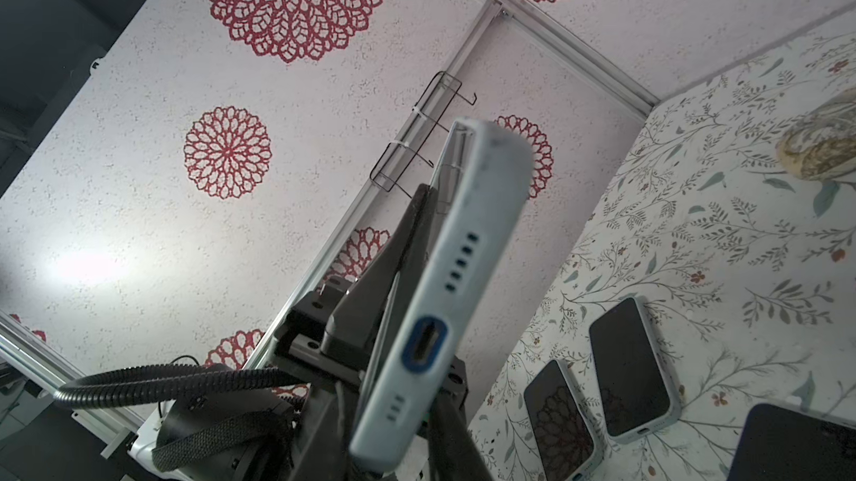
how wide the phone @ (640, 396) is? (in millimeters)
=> about 69 millimeters
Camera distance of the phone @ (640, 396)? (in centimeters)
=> about 33.8 centimeters
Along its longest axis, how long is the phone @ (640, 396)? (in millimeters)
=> about 139 millimeters
